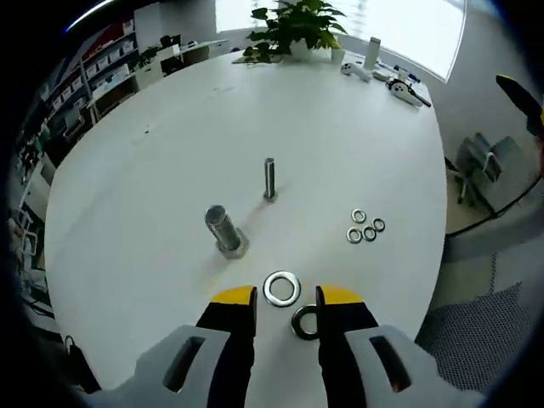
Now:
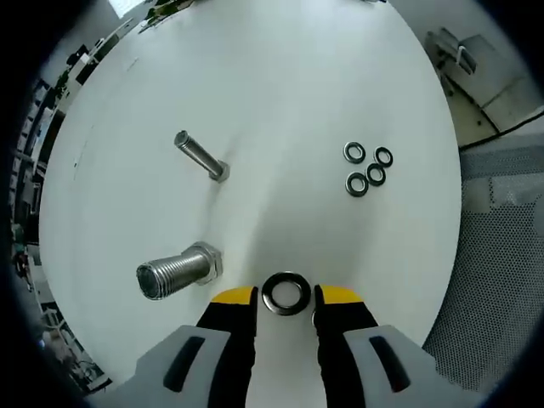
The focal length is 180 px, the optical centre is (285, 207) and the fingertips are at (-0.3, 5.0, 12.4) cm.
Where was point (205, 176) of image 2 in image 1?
[262, 192]
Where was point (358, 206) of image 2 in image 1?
[351, 249]
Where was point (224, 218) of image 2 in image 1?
[261, 224]
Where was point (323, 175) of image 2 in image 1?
[334, 223]
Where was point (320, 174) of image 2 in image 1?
[332, 222]
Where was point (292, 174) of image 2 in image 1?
[315, 215]
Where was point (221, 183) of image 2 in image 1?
[268, 203]
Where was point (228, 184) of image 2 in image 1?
[272, 206]
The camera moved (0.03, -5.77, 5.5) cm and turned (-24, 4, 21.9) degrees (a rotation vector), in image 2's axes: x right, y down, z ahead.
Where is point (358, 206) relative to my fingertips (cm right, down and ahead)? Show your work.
In image 1: (351, 249)
Lens distortion: small
Without the rotation = (351, 249) rotated by (24, -4, -21.9) degrees = (335, 149)
Parallax in y = 149 - 206 = -57 px
Pixels from centre = 149 - 207 = -58 px
Depth = (focal length · move down - pixels from centre · move ahead) / parallax = (180 · (-5.77) - (-58) · 5.5) / (-57) = (-1038.6 - (-319)) / (-57) = -719.6 / (-57) = 12.6 cm
Right of the camera ≈ 5.4 cm
Down from the camera ≈ -0.1 cm
Offset = (right, down, depth) - fingertips = (5.4, -0.1, 12.6) - (-0.3, 5.0, 12.4) = (5.7, -5.1, 0.2) cm
Is that point where the fingertips would close? no
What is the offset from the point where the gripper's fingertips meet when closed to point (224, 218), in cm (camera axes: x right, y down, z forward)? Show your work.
In image 1: (261, 224)
Lens distortion: small
Without the rotation = (261, 224) rotated by (24, -4, -21.9) degrees = (241, 159)
Parallax in y = 159 - 218 = -59 px
Pixels from centre = 159 - 207 = -48 px
Depth = (focal length · move down - pixels from centre · move ahead) / parallax = (180 · (-5.77) - (-48) · 5.5) / (-59) = (-1038.6 - (-264)) / (-59) = -774.6 / (-59) = 13.1 cm
Right of the camera = (x - centre x) · depth / focal length = (224 - 285) · 13.1 / 180 = -4.4 cm
Down from the camera = (y - centre y) · depth / focal length = (218 - 207) · 13.1 / 180 = 0.8 cm
Offset = (right, down, depth) - fingertips = (-4.4, 0.8, 13.1) - (-0.3, 5.0, 12.4) = (-4.1, -4.2, 0.7) cm
Is that point where the fingertips would close? no
